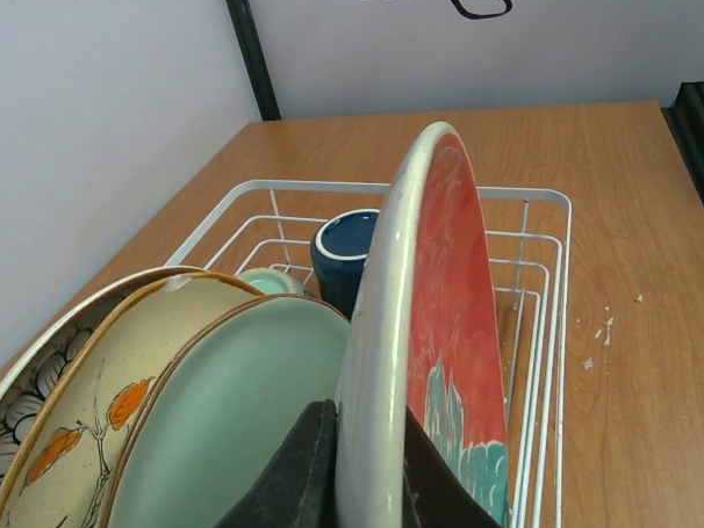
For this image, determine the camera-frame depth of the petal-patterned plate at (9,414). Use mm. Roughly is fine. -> 179 millimeters
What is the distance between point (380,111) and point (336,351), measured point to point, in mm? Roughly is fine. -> 718 millimeters
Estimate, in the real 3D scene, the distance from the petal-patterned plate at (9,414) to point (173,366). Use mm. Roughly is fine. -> 73 millimeters
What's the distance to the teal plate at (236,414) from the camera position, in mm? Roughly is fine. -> 194 millimeters
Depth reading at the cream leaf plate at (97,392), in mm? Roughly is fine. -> 201 millimeters
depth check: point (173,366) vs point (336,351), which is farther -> Point (336,351)
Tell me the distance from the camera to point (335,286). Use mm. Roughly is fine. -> 360 millimeters
